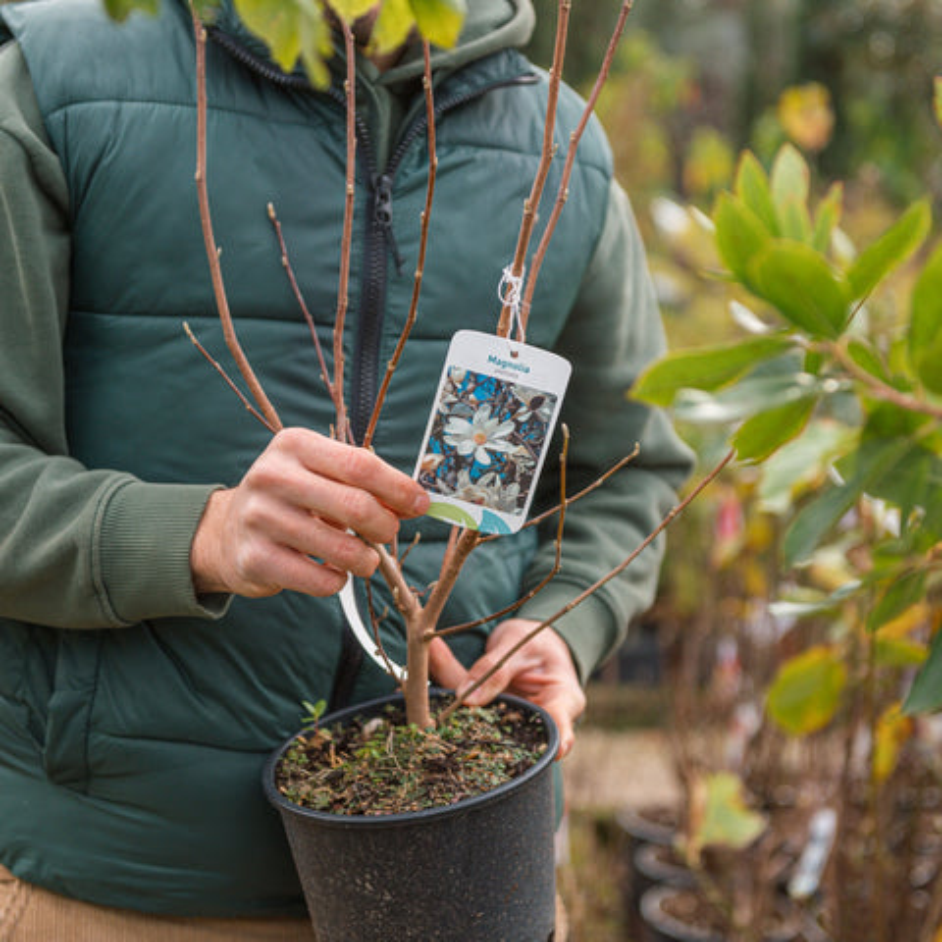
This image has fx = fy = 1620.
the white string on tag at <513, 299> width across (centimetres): 1.5
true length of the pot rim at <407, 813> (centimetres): 18.7
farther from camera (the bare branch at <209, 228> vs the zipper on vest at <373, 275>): zipper on vest
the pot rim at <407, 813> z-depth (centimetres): 103.2
